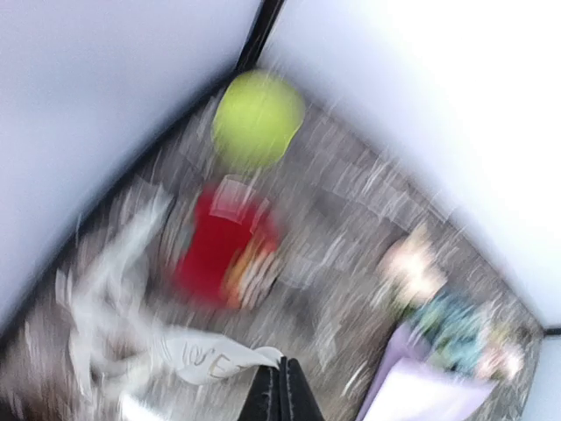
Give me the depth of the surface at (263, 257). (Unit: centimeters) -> From the lens, the surface at (263, 257) is about 43.1 centimeters away.
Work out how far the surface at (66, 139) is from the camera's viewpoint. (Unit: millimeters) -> The surface at (66, 139) is at a depth of 247 millimeters.
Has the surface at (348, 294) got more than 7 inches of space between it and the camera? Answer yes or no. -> yes
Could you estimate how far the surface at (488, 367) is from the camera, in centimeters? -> The surface at (488, 367) appears at a camera distance of 40.2 centimeters.
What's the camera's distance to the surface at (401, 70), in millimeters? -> The camera sees the surface at (401, 70) at a depth of 420 millimeters.
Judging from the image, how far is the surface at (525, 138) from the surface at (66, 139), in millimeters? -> The Euclidean distance from the surface at (525, 138) to the surface at (66, 139) measures 628 millimeters.
